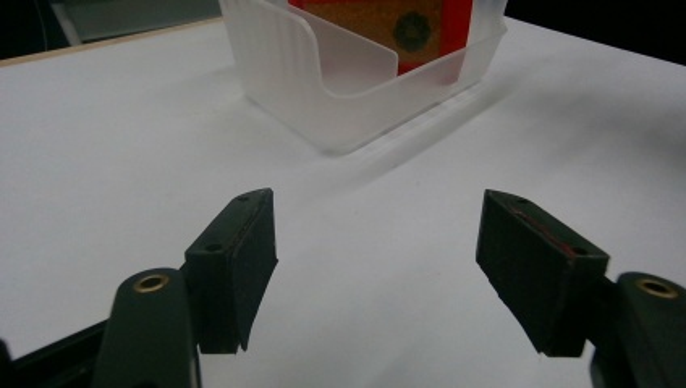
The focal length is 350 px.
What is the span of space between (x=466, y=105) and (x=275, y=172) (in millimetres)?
188

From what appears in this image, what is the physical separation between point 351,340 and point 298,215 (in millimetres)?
80

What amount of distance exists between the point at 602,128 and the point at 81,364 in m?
0.37

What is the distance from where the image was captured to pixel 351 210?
215 millimetres

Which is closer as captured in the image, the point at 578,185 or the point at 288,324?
the point at 288,324

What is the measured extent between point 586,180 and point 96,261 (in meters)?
0.31

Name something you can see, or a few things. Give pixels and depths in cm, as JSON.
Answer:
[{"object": "tray", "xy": [324, 113], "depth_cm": 22.4}]

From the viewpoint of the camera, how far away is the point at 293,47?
0.21 m

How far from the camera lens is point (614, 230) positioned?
216 millimetres

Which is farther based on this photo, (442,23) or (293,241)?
(442,23)

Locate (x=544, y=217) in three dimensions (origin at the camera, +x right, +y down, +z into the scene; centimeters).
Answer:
(4.8, 0.6, 8.2)

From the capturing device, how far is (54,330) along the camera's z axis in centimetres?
15.2

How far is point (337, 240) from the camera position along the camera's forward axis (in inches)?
7.80

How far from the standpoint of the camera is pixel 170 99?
296 mm

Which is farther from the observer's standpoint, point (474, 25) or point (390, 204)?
point (474, 25)

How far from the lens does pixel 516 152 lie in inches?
10.55

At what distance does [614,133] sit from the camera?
0.980ft

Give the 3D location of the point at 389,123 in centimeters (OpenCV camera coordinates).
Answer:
(3.6, -5.3, 26.6)
